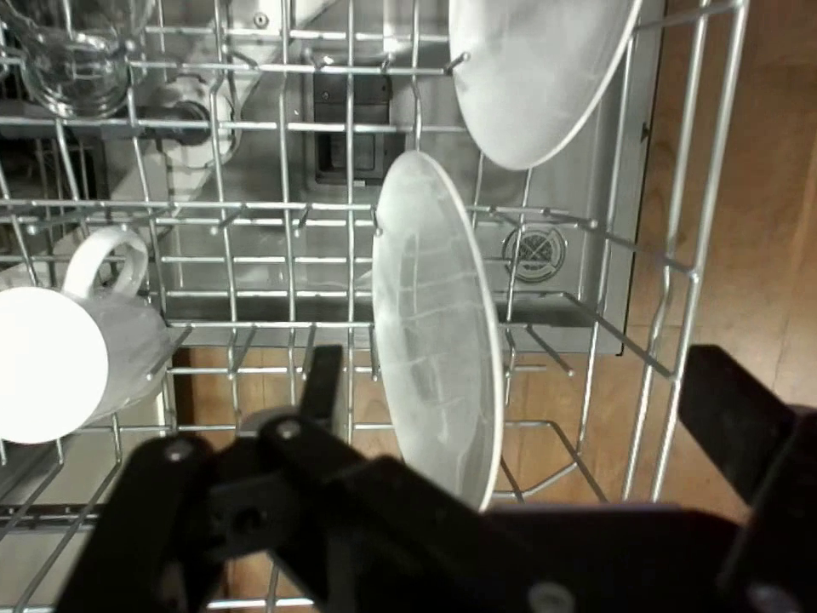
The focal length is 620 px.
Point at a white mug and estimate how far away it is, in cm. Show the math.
Pixel: (58, 352)
Edge pixels: (34, 287), (100, 417)
Apparent size = √((100 − 34)² + (417 − 287)²) = 146 px
True size ≈ 7.6 cm
Distance from the camera = focal length × true size / apparent size = 620 × 7.6 / 146 = 32.3 cm
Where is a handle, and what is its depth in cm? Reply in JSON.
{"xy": [107, 239], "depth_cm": 34.5}
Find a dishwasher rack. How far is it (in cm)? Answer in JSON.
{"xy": [1, 249], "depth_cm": 42.8}
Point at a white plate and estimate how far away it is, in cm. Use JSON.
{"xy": [436, 320], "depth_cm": 33.8}
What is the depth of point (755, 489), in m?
0.130
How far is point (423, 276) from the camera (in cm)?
34.9
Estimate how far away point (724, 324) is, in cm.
107.9
